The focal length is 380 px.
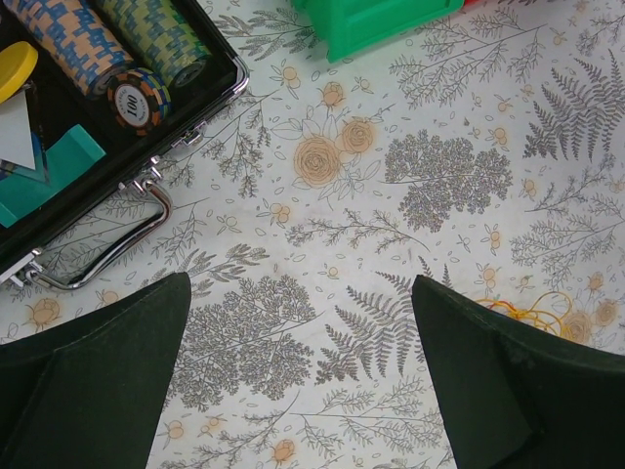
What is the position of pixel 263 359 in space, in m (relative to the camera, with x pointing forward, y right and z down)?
(0.317, -0.034, 0.100)

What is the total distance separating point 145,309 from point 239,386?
0.747 feet

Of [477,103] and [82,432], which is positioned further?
[477,103]

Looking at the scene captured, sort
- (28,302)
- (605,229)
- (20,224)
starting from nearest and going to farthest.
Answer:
(20,224), (28,302), (605,229)

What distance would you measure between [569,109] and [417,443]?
35.4 centimetres

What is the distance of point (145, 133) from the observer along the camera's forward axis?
25.8 centimetres

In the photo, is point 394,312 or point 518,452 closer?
point 518,452

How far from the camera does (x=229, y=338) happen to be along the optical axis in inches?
12.16

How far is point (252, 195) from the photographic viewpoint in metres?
0.303

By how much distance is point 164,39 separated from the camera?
23.7 centimetres

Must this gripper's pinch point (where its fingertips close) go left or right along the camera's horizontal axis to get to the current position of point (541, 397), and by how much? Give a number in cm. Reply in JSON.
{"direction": "right", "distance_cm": 4.5}

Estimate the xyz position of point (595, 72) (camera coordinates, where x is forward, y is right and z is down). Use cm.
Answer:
(37.3, 28.6, -16.3)

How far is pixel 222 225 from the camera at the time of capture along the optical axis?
30.0cm

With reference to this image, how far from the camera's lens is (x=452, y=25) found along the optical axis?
332 mm

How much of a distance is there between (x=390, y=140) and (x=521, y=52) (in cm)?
15.8

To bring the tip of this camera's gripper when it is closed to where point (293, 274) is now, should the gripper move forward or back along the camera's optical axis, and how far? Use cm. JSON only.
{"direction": "forward", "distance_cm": 16.7}

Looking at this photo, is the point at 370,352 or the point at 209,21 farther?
the point at 370,352

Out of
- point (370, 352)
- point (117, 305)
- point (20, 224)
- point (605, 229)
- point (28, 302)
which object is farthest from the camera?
point (605, 229)

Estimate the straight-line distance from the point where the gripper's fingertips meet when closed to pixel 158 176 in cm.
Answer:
15.8

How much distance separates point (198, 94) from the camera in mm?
260

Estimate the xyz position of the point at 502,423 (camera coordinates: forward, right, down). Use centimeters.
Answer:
(8.4, 4.4, 4.1)

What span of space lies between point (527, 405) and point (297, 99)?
10.90 inches

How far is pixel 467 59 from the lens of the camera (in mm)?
338

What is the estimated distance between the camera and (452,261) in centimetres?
35.2

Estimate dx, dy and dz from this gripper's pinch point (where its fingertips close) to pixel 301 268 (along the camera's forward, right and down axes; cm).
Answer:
(16.8, -0.2, 0.7)

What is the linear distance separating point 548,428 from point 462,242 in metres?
0.303

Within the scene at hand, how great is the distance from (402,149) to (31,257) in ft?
0.941
